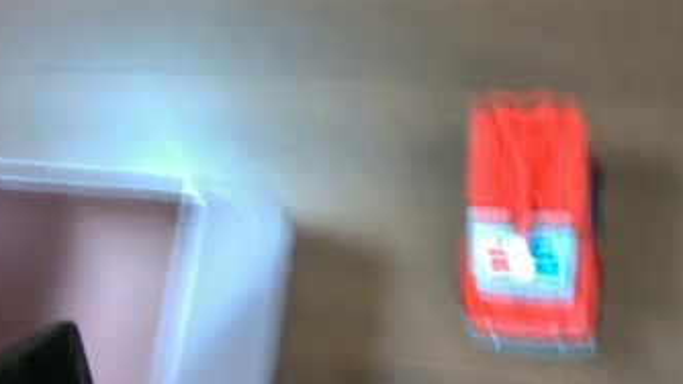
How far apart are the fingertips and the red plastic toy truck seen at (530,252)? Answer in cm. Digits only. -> 17.0
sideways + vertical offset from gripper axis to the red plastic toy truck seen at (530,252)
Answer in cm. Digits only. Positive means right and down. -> [4.2, 8.5]
